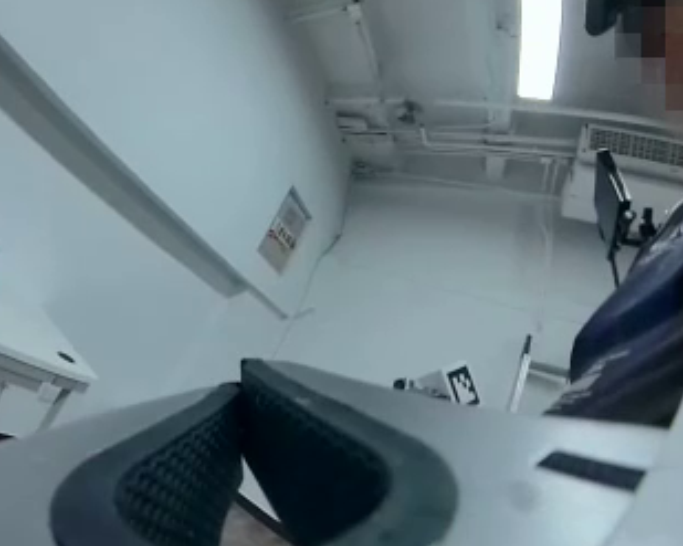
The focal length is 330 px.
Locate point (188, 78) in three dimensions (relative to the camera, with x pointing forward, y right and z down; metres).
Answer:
(1.222, -0.652, -0.875)

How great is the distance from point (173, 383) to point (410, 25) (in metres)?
2.809

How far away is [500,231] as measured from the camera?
275.8cm

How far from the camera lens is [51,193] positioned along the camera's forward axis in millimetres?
946

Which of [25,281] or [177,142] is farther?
[177,142]

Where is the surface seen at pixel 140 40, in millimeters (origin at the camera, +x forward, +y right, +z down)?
(939, -750, -911)

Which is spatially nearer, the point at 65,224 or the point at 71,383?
the point at 71,383

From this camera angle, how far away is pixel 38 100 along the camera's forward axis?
0.768 meters

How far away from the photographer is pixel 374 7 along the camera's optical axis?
1.818m

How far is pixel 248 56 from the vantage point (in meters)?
1.527

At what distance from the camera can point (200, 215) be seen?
1552 mm

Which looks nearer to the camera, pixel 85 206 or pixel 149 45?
pixel 149 45

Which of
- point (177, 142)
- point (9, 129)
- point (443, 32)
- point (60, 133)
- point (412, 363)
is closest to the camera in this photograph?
point (9, 129)

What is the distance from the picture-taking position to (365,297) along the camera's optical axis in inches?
108.52

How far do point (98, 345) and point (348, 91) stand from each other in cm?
240.1

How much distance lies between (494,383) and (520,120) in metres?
1.862

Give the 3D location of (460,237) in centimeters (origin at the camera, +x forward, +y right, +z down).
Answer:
(280.9, 97.5, -26.4)

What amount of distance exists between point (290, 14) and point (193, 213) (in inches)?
56.52

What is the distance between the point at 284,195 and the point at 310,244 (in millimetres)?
633

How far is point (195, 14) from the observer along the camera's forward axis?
112.8 cm

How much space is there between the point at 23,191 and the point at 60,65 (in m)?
0.508

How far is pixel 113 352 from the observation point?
146.5cm

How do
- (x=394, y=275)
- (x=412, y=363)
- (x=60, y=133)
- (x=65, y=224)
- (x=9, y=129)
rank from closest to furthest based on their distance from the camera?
1. (x=9, y=129)
2. (x=60, y=133)
3. (x=65, y=224)
4. (x=412, y=363)
5. (x=394, y=275)
